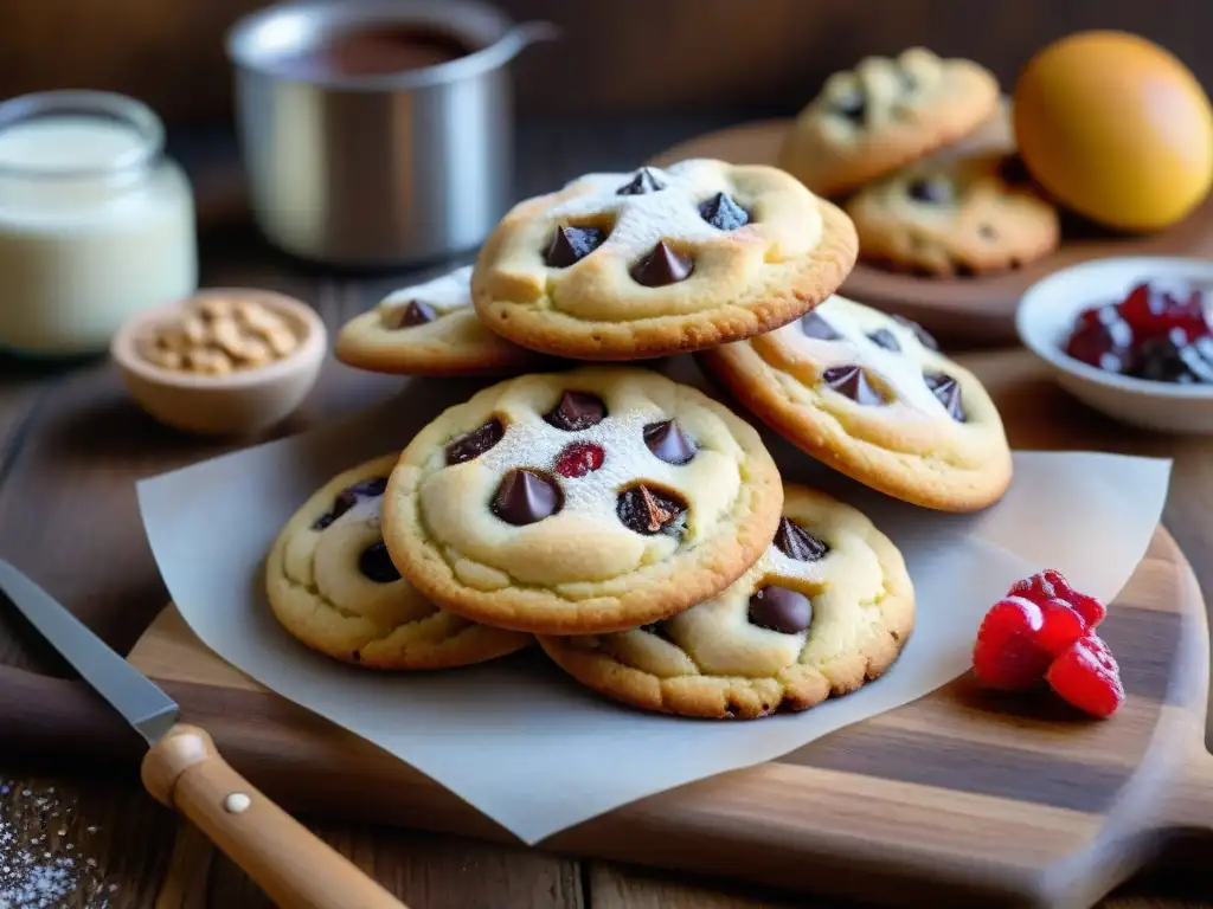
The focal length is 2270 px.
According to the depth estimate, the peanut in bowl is 55 cm from the camera.
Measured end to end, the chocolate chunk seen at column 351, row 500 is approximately 2 cm.
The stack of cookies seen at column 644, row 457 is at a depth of 45 cm.
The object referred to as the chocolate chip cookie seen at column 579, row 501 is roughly 8 cm long.
